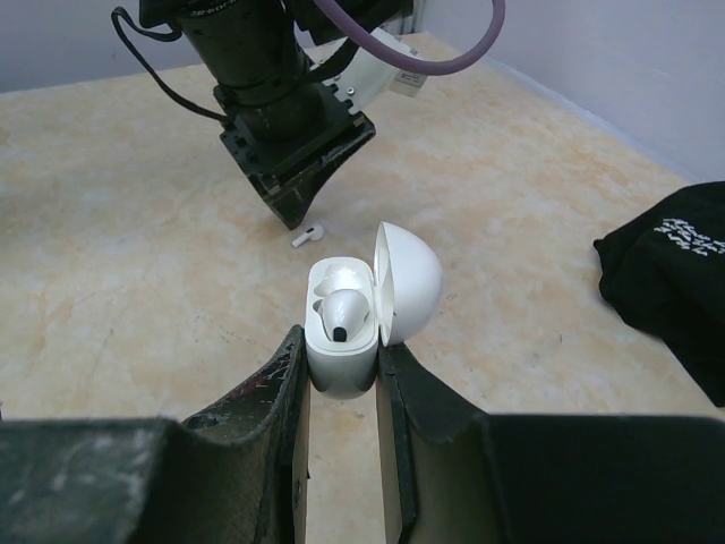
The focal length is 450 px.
Input: Please compute the straight-line distance between the spot at 455,381 and the spot at 15,366. I need it in meters. Leave out the unit.
Output: 0.296
Input: What's farther from the viewpoint: the spot at 685,262 or the spot at 460,125?
Output: spot at 460,125
Input: Would you say the spot at 15,366 is behind the spot at 239,210, depth-wise, from the camera's view? Write 1 for yes and 0 for no.
Output: 0
Input: How far is it from the spot at 685,262 over to the spot at 460,125? I need it in meters. Leave out the unit.
Output: 0.324
Input: So how far away from us is the spot at 628,122 in this picture? I need it in meters. Leave out the unit.
Output: 0.591
Input: Is the spot at 455,381 more in the foreground than the spot at 580,194? Write 1 for yes and 0 for no.
Output: 1
Input: how far between the spot at 239,210 and the spot at 580,194
I need it in meters. Leave out the unit.
Output: 0.367
